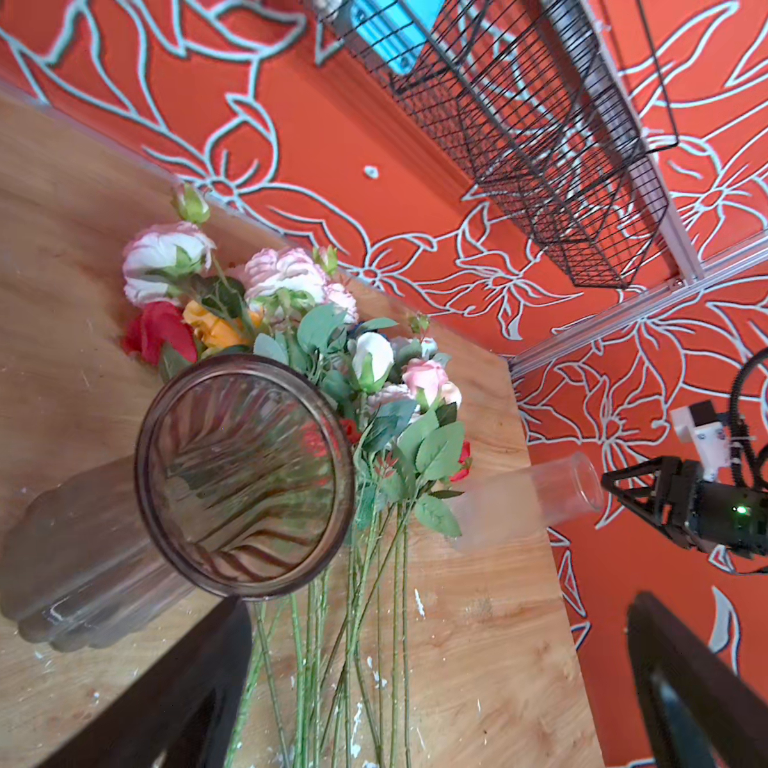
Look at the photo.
Q: After turning the picture upside down, would the red rose at column 159, row 326 end up nearer the top edge than the vase at column 270, row 462?
A: no
Q: To bring the camera into contact with one of the vase at column 270, row 462 or the white rosebud at column 372, row 350, which needs less travel?
A: the vase
Q: When pixel columns are numbered from the left, which object has the smaller column index, the red rose at column 159, row 326 or the white rosebud at column 372, row 350?
A: the red rose
Q: If the camera fired its flash, would the vase at column 270, row 462 catch more of that light than the red rose at column 159, row 326?
A: yes
Q: If I push the red rose at column 159, row 326 from its right side, will it move toward the centre or away from the centre of the photo?
A: away from the centre
